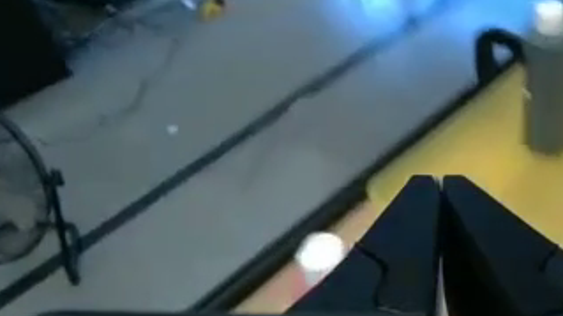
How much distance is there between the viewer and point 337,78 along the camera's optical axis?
2294 mm

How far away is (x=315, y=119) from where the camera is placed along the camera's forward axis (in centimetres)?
213.0

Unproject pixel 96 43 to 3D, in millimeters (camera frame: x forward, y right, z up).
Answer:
(3019, -915, 584)

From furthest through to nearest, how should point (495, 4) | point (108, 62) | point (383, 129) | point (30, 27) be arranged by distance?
point (108, 62) → point (30, 27) → point (495, 4) → point (383, 129)

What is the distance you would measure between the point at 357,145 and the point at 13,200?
1033 millimetres

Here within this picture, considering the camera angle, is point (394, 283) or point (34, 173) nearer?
point (394, 283)

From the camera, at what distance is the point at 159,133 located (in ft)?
7.55

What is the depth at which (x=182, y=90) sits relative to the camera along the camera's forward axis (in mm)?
2495

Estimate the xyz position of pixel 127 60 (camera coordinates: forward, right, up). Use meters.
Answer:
(2.795, -0.704, 0.460)

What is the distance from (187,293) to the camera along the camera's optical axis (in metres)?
1.69

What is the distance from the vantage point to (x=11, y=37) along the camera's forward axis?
8.564 ft

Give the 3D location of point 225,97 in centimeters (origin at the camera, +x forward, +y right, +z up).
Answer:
(237.4, -22.0, 24.6)

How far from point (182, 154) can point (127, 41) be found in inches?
41.36

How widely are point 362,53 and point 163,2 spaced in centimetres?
136.0

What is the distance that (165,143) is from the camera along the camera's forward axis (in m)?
2.24

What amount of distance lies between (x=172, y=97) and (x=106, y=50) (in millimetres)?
665

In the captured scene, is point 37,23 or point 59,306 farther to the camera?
point 37,23

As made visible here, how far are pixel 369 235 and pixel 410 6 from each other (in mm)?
2687

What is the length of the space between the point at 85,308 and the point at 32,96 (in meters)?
1.35

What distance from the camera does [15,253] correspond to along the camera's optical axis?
186.1 cm

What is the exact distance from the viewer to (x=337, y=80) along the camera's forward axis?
2.28 m

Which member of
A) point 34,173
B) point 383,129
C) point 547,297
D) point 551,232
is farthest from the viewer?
point 383,129

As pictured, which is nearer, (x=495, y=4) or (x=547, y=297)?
(x=547, y=297)
